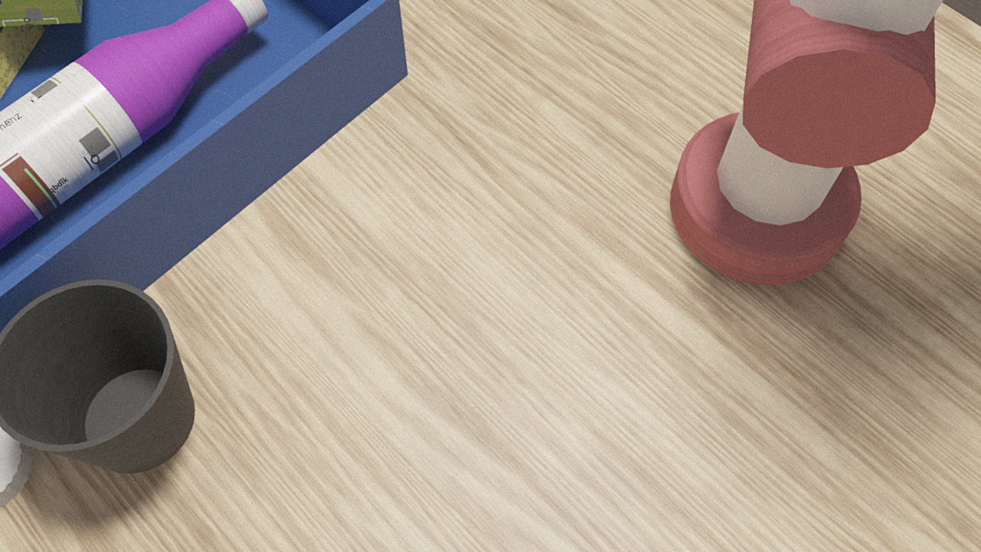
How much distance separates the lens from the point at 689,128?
58.7cm

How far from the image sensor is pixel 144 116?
1.778 feet

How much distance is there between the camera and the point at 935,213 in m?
0.56

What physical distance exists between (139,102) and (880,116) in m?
0.40

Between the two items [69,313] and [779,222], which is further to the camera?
[779,222]

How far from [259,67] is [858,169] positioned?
0.40 metres

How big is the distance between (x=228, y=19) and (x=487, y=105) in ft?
0.56

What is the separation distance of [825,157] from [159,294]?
0.37 metres

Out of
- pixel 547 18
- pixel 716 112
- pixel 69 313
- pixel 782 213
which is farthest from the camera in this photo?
pixel 547 18

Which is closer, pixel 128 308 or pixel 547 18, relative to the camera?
pixel 128 308

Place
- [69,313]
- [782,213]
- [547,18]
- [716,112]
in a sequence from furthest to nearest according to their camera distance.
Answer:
[547,18], [716,112], [782,213], [69,313]

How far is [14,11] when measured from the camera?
0.56 meters

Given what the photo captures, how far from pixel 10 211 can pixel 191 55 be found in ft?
0.46

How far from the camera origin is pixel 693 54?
24.25 inches

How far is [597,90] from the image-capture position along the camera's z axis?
0.60m

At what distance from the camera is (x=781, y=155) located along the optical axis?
43.8 cm

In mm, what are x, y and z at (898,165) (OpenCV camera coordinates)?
(258, -69, 573)

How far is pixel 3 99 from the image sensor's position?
0.59 meters

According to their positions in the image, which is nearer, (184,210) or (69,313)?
(69,313)

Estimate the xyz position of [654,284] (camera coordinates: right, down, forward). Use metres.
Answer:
(0.096, 0.005, 0.533)

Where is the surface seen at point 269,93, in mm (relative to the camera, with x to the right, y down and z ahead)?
(-124, -102, 508)

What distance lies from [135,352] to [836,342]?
0.39 m

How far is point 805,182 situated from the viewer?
0.47 meters
